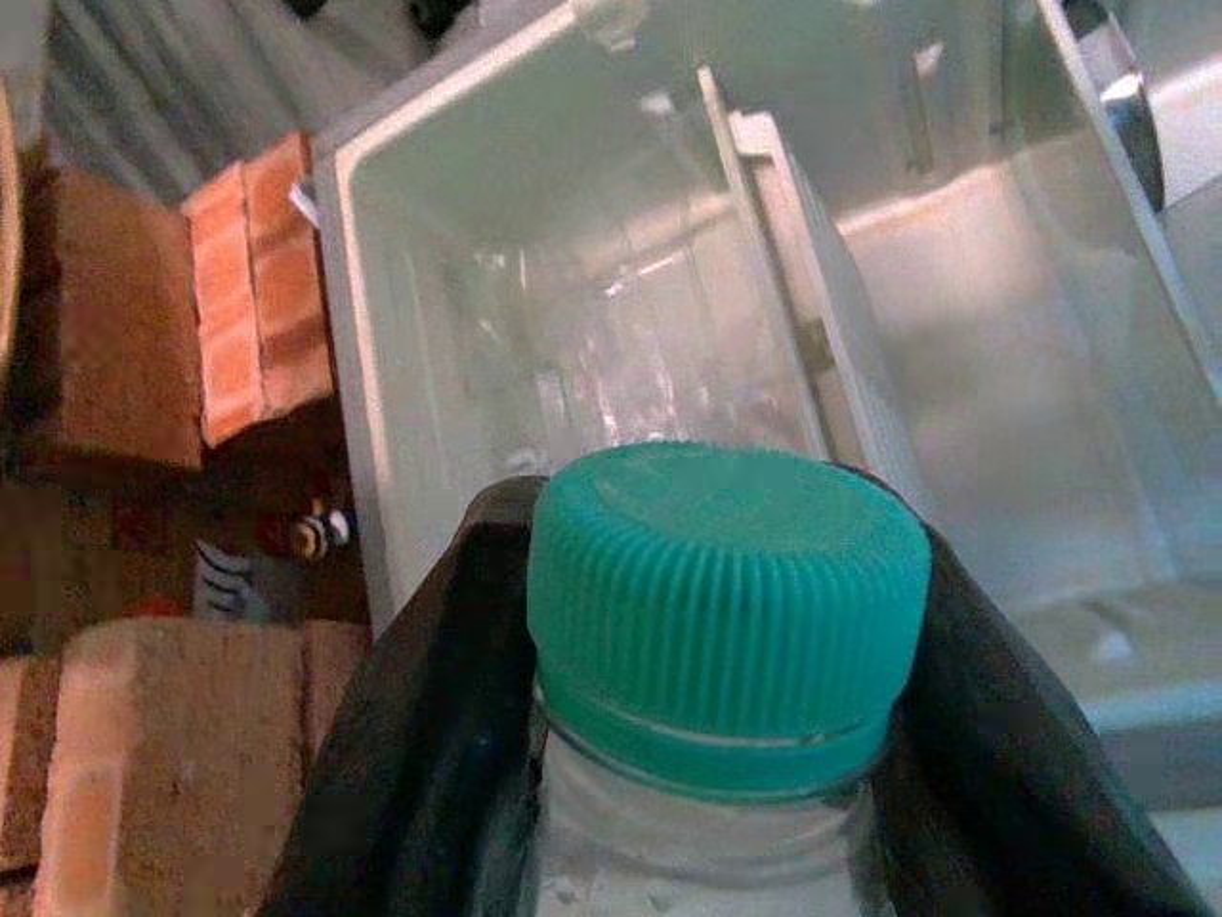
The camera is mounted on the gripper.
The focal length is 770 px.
(1) For a two-finger grasp, how wide is the ribbed teal bottle cap located at (728,597)?
Solution: 0.031 meters
(2) In this picture, how far from the camera is the ribbed teal bottle cap located at (728,597)?
Solution: 0.056 meters
